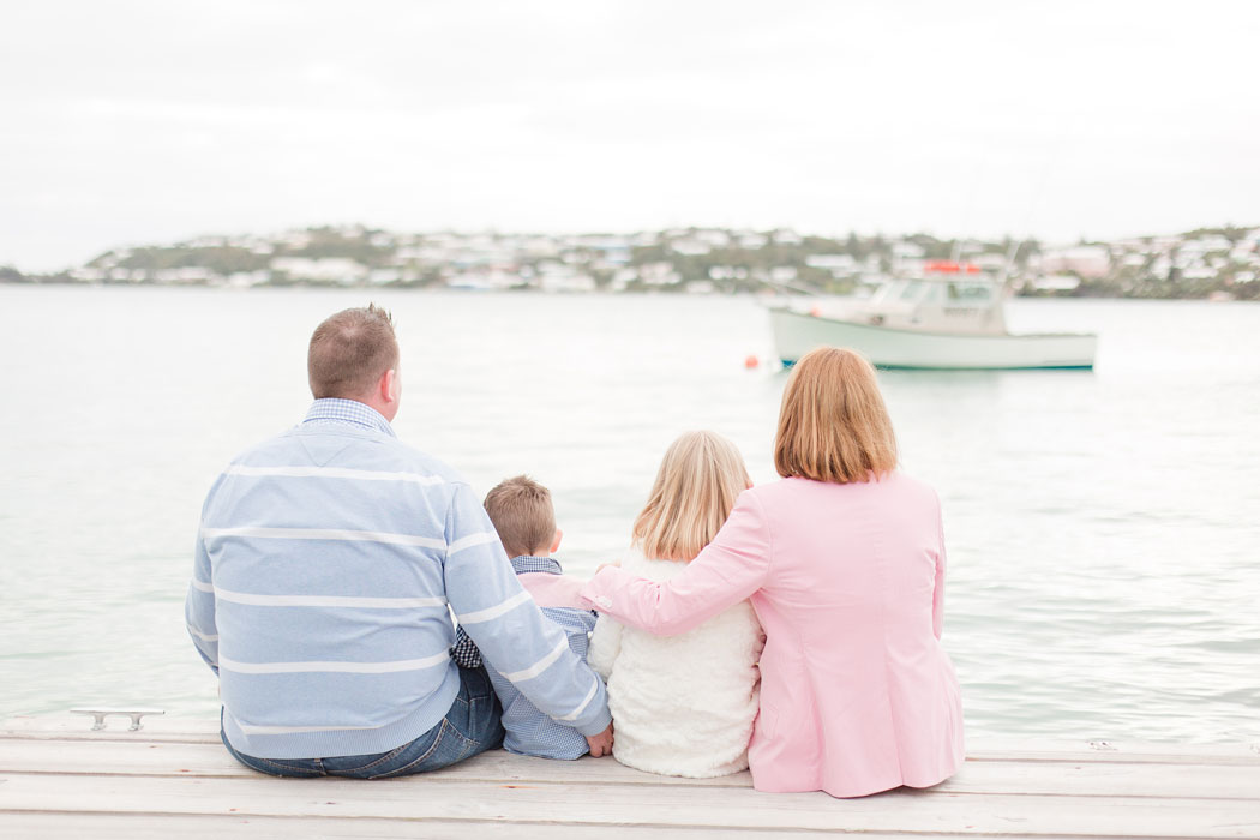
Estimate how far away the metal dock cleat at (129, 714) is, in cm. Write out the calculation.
Opposite edges: (70, 711), (165, 713)
Physical size ~ 25.3 cm
Size in pixels = sqrt((165 - 70)**2 + (713 - 711)**2) = 95 px
Focal length ~ 1160 px
Depth = focal length * physical size / size in pixels = 1160 * 25.3 / 95 = 308.9 cm
